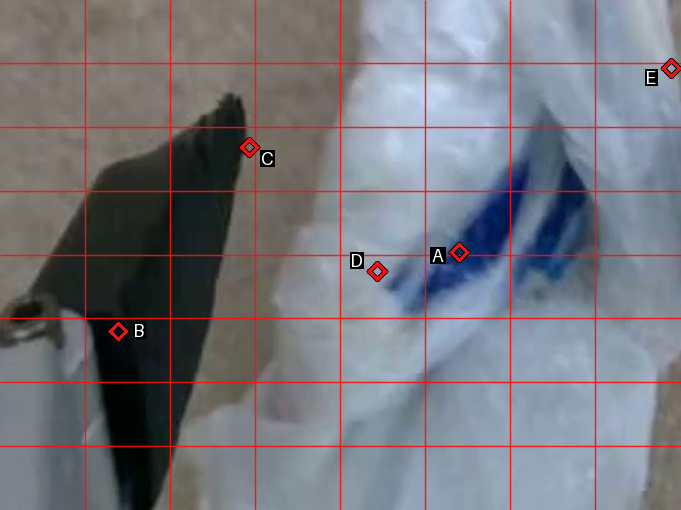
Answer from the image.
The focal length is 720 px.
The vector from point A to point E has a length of 4.1 cm.
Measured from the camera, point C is 16.0 cm away.
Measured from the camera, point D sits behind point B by 3.4 cm.
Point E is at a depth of 11.1 cm.
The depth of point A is 11.7 cm.
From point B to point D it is 4.6 cm.
